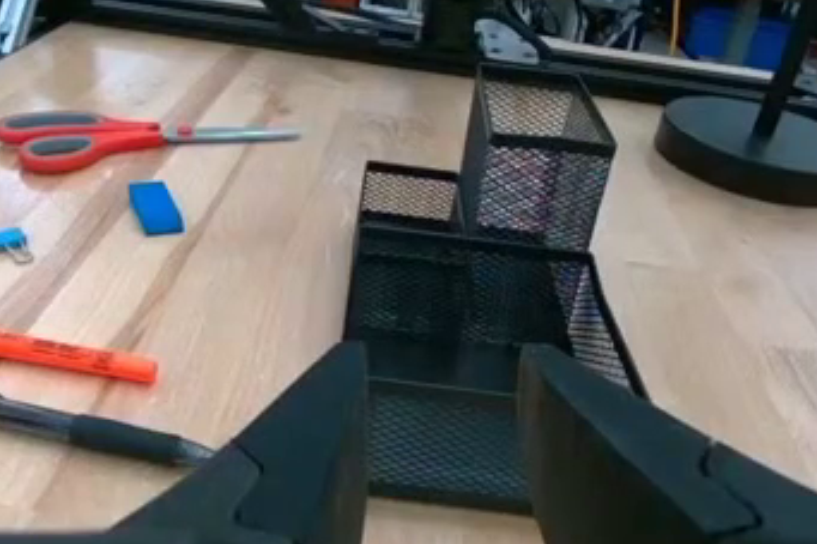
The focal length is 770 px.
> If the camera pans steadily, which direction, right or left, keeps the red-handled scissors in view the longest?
Left
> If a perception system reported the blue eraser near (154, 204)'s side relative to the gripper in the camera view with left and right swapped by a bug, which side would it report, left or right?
Right
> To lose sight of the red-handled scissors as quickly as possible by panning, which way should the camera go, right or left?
Right
